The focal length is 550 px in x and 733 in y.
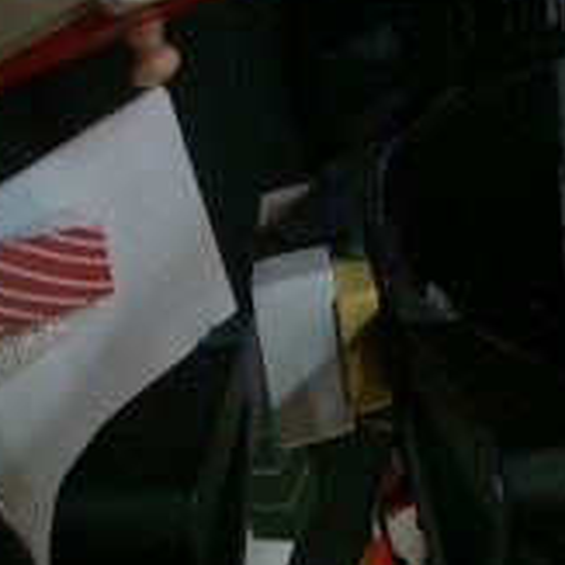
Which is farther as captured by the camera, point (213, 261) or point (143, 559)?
point (213, 261)

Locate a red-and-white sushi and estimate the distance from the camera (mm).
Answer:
(19, 296), 207 mm

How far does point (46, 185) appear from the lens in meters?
0.255

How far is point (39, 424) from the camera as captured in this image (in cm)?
24.4

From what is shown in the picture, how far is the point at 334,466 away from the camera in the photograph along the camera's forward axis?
1.591 ft

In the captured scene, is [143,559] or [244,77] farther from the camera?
[244,77]

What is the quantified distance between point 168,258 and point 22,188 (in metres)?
0.093

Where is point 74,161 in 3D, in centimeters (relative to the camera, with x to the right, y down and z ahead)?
(-10.2, -4.5, 26.9)

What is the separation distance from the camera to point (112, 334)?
282 mm

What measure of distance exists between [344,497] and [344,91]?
27.2cm

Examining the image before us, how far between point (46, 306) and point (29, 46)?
7.6 cm

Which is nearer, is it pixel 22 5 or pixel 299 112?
pixel 22 5

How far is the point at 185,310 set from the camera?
12.96 inches

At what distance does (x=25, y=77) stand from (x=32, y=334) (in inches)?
3.71

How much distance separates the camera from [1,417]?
0.755 ft

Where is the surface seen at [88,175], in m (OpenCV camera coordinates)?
(-0.097, -0.041, 0.275)

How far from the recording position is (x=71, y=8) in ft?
0.600

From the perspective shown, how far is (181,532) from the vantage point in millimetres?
72
